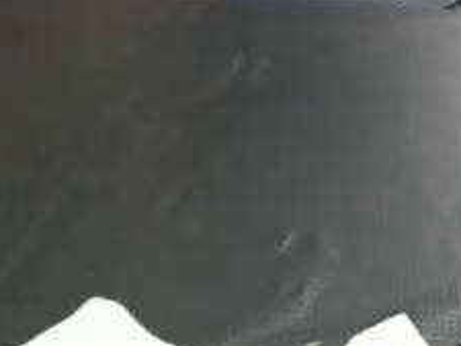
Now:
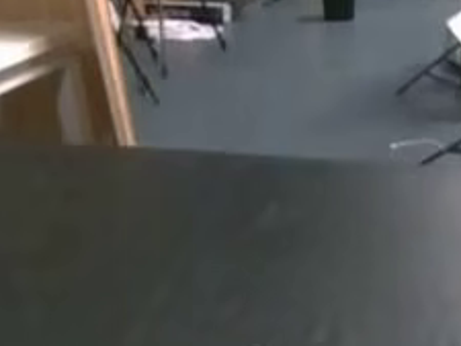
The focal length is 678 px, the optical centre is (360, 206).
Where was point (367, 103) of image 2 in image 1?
out of view
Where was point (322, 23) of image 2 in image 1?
out of view
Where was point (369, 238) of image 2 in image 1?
[364, 104]
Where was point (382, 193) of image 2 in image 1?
[383, 44]
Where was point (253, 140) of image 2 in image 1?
out of view
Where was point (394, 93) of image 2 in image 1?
out of view
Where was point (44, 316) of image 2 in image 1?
out of view
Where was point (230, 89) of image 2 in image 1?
out of view
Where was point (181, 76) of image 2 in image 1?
out of view
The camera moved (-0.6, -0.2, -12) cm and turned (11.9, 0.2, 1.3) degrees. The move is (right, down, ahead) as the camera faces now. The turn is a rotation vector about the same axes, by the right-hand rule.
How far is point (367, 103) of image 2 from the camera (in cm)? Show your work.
Match in image 1: out of view, so can't triangulate
Depth by eye ≈ 333.3 cm
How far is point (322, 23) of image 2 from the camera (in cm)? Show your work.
Match in image 1: out of view, so can't triangulate
Depth by eye ≈ 496.5 cm
